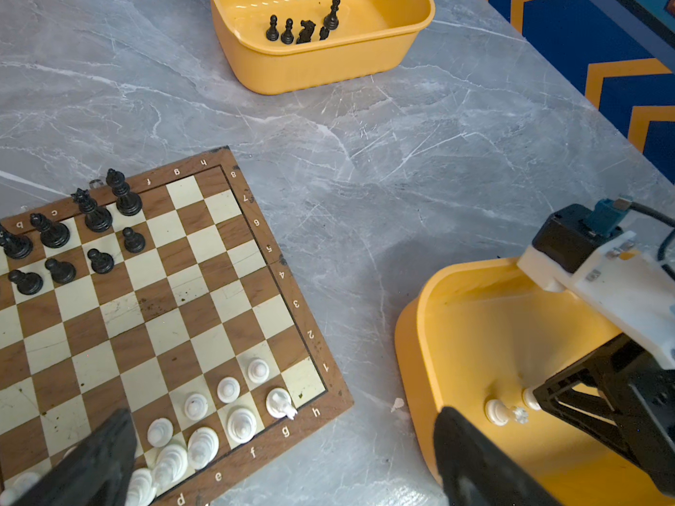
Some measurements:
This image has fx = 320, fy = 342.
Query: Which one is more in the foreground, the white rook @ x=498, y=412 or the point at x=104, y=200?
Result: the point at x=104, y=200
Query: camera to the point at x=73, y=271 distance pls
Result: roughly 22 cm
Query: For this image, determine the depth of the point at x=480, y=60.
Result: roughly 48 cm
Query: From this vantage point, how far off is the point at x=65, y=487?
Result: roughly 6 cm
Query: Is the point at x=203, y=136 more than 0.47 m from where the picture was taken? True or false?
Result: false
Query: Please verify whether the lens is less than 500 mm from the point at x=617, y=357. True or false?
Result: true
